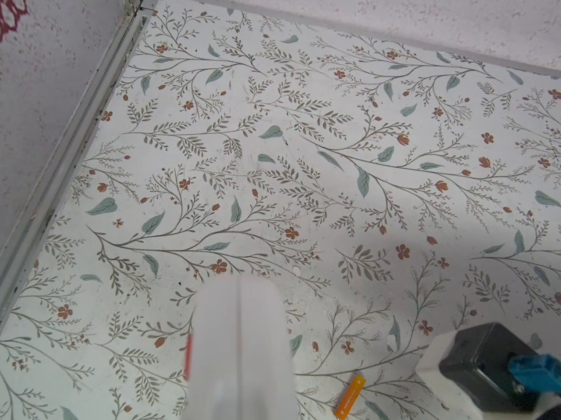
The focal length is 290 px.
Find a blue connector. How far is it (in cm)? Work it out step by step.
Position in the image: (537, 372)
Endpoints: (539, 393), (540, 355)
Size in pixels = √((540 - 539)² + (393 - 355)²) = 38 px
Physical size ≈ 1.8 cm
Distance from the camera = focal length · physical size / size in pixels = 290 · 1.8 / 38 = 13.7 cm
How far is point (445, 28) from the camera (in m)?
0.463
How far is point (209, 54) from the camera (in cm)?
43.0
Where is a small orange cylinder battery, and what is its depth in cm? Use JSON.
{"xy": [359, 380], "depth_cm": 28.0}
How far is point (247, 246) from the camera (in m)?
0.332
